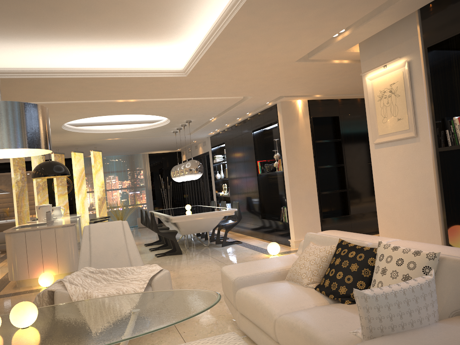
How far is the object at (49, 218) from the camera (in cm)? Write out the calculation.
Edge pixels: (48, 211), (49, 224)
Actual span ≈ 21.6 cm
Apparent span = √((49 − 48)² + (224 − 211)²) = 13 px
Focal length ≈ 400 px
Distance from the camera = focal length × actual span / apparent span = 400 × 21.6 / 13 = 664.6 cm
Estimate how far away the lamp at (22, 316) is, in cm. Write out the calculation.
Edge pixels: (9, 314), (38, 314)
Actual span ≈ 16.2 cm
Apparent span = 38 − 9 = 29 px
Distance from the camera = focal length × actual span / apparent span = 400 × 16.2 / 29 = 223.4 cm
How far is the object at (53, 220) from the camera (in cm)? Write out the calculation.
Edge pixels: (42, 220), (60, 219)
Actual span ≈ 33.5 cm
Apparent span = √((60 − 42)² + (220 − 219)²) = 18 px
Distance from the camera = focal length × actual span / apparent span = 400 × 33.5 / 18 = 744.4 cm
